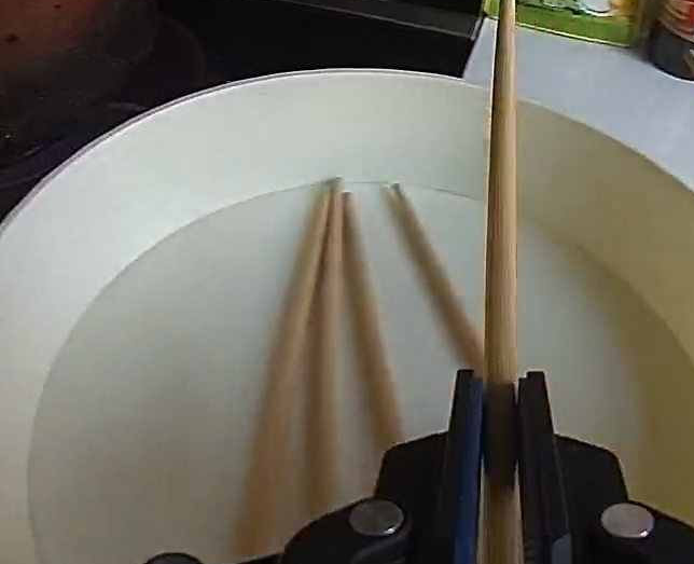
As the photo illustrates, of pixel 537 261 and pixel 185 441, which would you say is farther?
pixel 537 261

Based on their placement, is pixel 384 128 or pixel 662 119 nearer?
pixel 384 128

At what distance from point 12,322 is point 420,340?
155 mm

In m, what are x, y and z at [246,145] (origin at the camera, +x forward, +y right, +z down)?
(0.283, -0.045, -0.058)

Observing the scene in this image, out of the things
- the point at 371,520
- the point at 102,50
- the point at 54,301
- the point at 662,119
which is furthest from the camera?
the point at 662,119

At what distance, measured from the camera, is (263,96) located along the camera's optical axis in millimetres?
271

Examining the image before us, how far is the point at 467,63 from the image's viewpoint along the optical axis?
444 millimetres

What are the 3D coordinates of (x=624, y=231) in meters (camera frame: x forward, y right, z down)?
(0.270, 0.121, -0.021)

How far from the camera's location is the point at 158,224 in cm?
27.8

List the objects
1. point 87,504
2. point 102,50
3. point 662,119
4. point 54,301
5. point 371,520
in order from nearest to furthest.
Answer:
point 371,520
point 87,504
point 54,301
point 102,50
point 662,119

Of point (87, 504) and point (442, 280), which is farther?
point (442, 280)

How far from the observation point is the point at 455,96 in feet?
0.913

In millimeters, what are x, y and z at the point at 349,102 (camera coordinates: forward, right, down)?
(283, 0, -78)

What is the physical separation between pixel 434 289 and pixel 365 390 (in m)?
0.057

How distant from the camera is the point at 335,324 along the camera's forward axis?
0.253m

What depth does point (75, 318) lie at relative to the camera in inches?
9.98

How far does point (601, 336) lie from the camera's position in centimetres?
25.9

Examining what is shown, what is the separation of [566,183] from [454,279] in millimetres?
68

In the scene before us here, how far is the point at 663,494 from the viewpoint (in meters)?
0.211

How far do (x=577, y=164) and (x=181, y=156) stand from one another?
6.74 inches

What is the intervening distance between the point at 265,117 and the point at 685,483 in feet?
0.741

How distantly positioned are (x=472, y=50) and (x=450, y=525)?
0.434m

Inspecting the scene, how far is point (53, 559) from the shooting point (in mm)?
192
